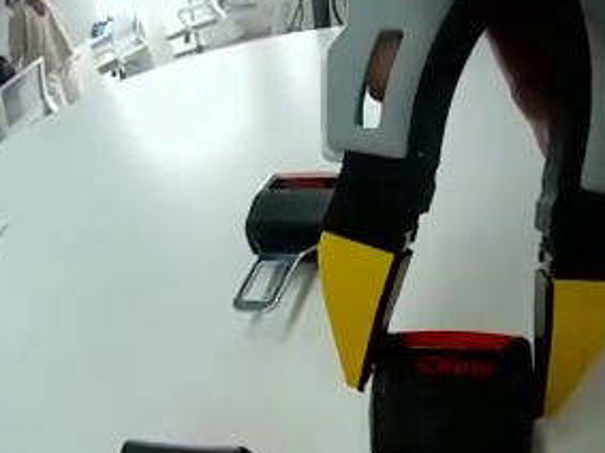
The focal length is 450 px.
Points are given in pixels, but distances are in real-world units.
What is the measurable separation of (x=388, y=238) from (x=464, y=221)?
10.9 cm

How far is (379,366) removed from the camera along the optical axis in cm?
12.5

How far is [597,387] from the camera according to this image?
5.01 inches

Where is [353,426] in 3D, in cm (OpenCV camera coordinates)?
(1.6, 6.7, 14.2)

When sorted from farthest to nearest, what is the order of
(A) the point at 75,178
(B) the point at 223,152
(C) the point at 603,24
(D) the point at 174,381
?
(A) the point at 75,178 → (B) the point at 223,152 → (D) the point at 174,381 → (C) the point at 603,24

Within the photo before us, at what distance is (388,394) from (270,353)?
0.225 feet

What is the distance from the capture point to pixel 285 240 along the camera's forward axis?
208 millimetres

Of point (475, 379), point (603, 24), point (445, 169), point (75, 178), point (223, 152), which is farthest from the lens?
point (75, 178)

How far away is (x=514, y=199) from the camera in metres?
0.220

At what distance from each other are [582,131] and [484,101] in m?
0.247

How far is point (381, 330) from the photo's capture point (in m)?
0.125

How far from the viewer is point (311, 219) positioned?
206 millimetres

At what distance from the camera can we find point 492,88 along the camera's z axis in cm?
34.8

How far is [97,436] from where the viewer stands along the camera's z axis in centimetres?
16.7

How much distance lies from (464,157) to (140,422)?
0.735ft

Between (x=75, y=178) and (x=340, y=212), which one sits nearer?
(x=340, y=212)

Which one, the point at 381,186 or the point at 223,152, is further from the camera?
the point at 223,152

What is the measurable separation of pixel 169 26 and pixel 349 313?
406.1 cm

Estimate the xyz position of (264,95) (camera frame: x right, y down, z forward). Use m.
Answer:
(-0.042, -0.127, 0.427)

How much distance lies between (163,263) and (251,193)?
0.223ft

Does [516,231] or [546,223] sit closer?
[546,223]

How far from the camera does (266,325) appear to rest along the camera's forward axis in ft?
0.618

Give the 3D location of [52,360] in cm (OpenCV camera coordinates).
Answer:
(-14.0, 5.8, 21.2)
